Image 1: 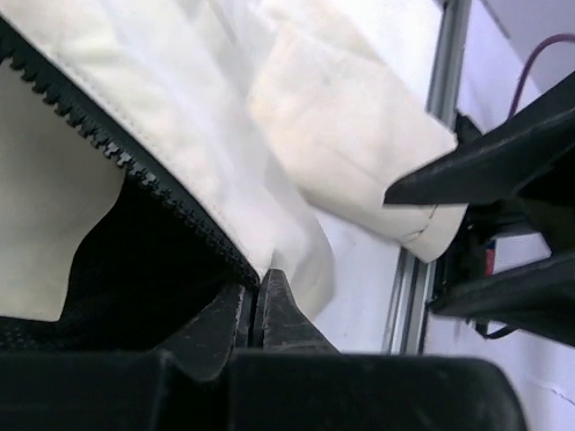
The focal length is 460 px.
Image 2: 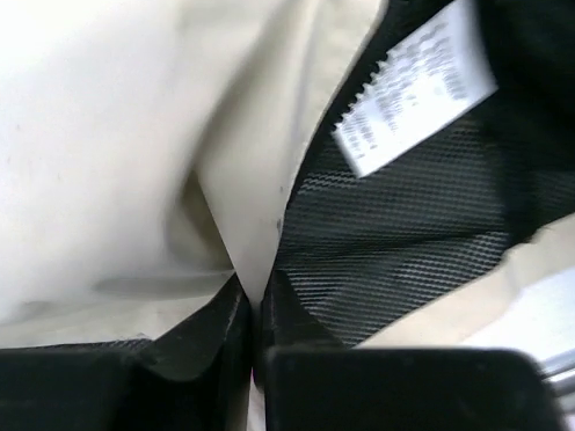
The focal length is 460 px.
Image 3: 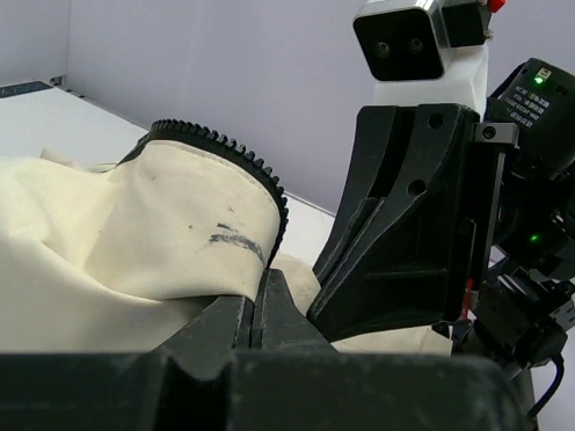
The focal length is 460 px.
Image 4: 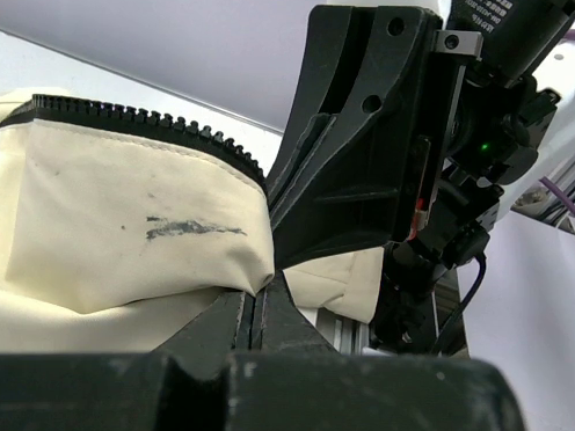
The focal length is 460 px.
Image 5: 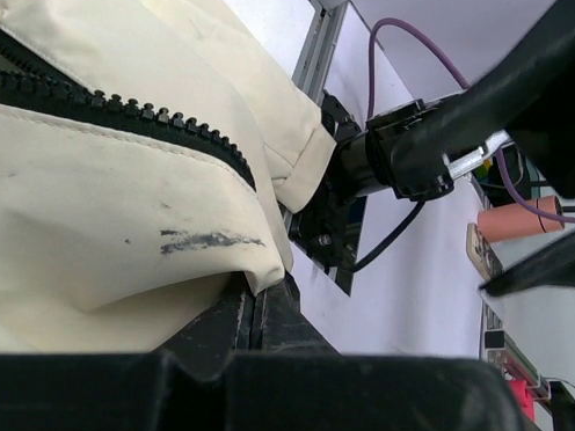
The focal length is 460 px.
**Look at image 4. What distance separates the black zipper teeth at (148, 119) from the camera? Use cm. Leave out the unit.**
11.9

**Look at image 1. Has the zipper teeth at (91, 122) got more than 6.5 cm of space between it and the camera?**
yes

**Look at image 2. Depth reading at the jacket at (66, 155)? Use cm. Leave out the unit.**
15.2

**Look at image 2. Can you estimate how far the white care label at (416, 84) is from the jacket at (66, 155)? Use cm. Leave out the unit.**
12.4

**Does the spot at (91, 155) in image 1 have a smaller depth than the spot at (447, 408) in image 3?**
no

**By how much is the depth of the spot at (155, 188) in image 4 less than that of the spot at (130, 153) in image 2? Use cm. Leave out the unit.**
3.4

